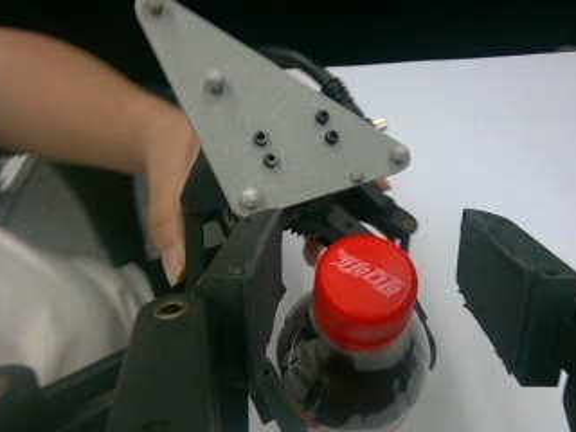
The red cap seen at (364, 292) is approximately 2.9 cm in width.
